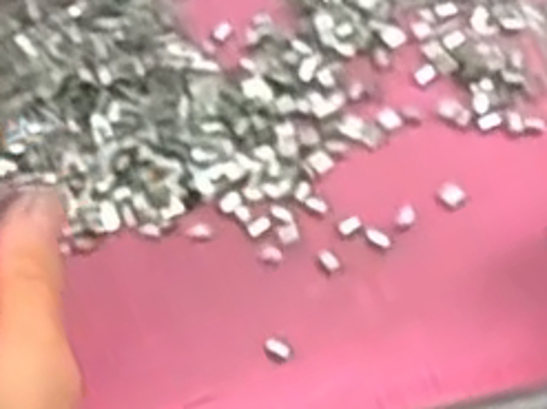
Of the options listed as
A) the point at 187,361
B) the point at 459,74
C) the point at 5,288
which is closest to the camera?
the point at 5,288

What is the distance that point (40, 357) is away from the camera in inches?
13.00

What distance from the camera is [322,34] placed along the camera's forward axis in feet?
1.46

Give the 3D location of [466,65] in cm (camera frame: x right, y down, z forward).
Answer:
(6.3, -4.6, 44.0)

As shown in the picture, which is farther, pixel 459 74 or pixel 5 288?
pixel 459 74

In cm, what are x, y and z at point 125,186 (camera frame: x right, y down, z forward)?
(-4.6, -0.6, 42.2)

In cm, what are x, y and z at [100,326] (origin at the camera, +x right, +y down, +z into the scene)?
(-5.2, 3.6, 40.4)

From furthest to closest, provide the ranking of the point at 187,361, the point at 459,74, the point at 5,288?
1. the point at 459,74
2. the point at 187,361
3. the point at 5,288

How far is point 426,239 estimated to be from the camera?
41.4 cm

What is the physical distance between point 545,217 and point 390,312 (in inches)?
2.28

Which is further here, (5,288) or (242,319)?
(242,319)

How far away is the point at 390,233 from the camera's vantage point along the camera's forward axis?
1.359 feet

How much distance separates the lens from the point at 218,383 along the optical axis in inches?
15.58

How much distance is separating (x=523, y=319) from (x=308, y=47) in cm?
11.3

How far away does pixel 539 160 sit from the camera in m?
0.43

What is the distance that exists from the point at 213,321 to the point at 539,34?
147 millimetres

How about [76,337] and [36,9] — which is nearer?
[76,337]

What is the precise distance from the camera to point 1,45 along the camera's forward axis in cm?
44.4

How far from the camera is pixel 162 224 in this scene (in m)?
0.42

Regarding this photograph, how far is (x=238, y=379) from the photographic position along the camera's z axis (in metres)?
0.40

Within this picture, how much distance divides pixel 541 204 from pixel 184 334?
0.386 ft

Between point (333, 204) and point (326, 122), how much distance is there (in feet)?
0.10

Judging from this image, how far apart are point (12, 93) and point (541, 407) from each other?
19.1 cm
